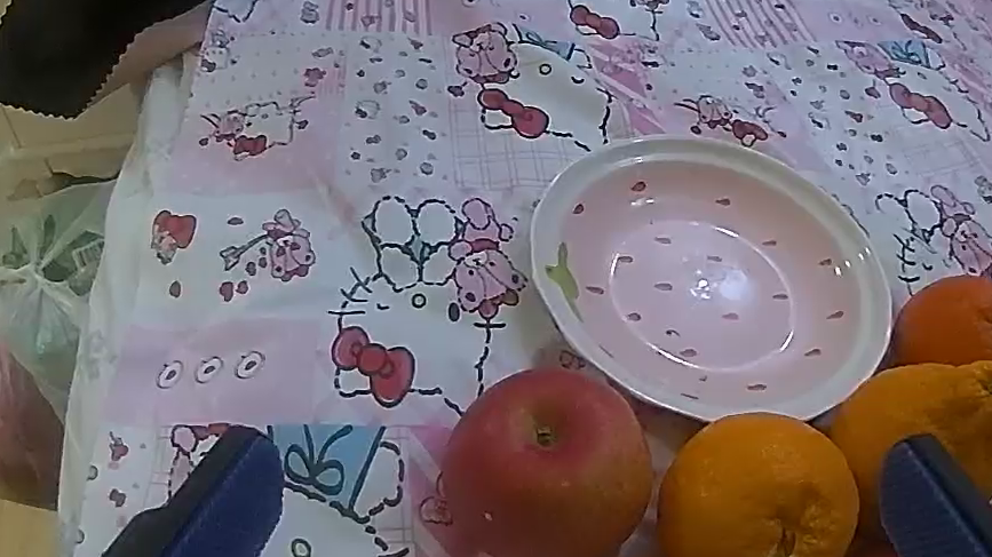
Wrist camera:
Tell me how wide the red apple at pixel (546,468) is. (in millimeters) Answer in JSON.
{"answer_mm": 75}
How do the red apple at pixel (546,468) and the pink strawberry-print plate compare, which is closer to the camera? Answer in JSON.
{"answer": "red apple"}
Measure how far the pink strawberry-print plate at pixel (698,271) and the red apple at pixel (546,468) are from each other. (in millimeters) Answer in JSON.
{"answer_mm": 185}
